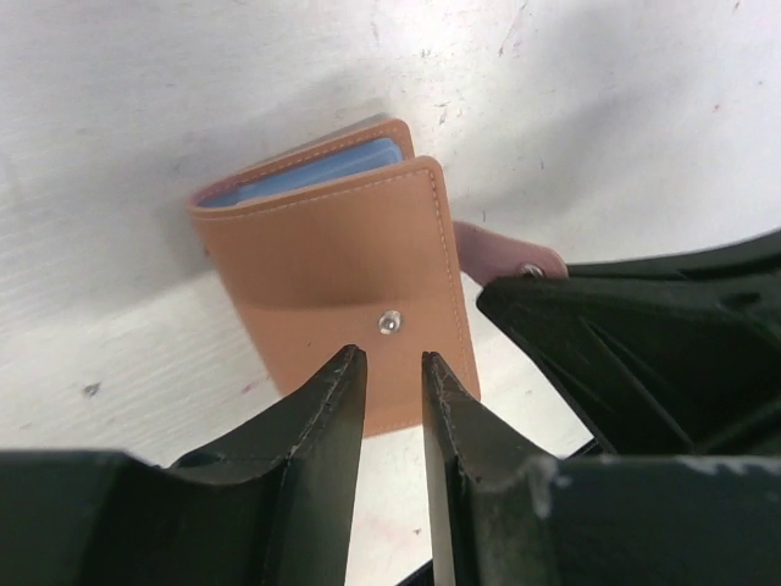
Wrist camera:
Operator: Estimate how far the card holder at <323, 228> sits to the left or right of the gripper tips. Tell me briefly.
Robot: About 20 millimeters left, I think.
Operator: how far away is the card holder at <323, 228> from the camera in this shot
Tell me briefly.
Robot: About 150 millimeters from the camera.
